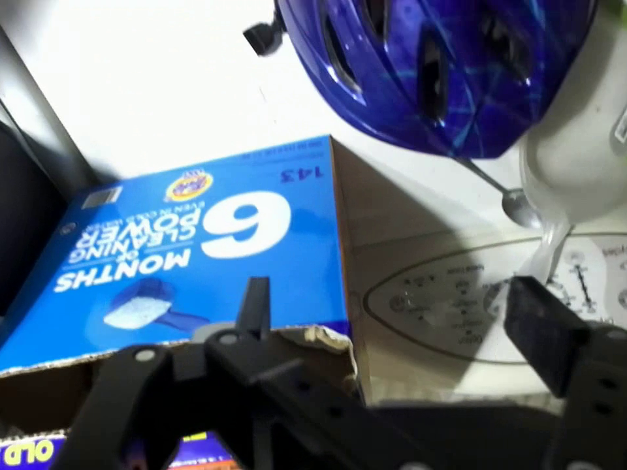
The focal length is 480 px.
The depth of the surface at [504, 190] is 0.521 meters.
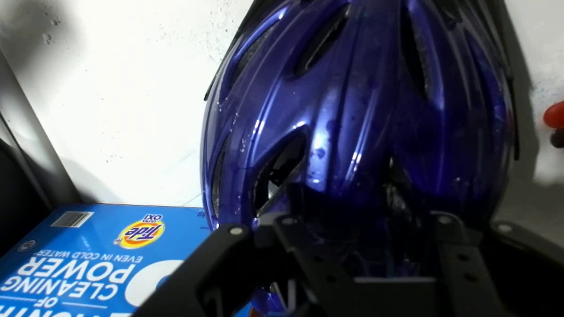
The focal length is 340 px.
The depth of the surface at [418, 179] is 0.146 meters.
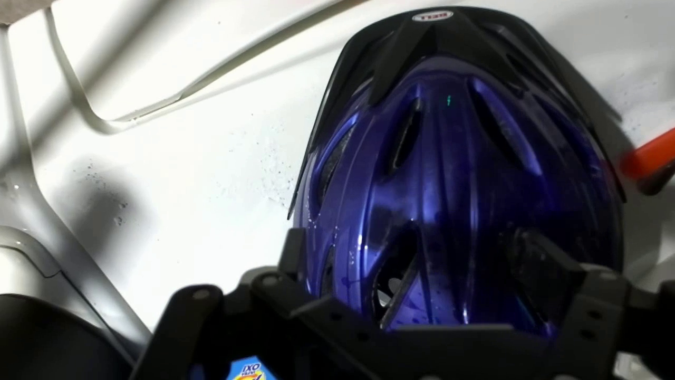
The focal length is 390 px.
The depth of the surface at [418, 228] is 0.181 meters.
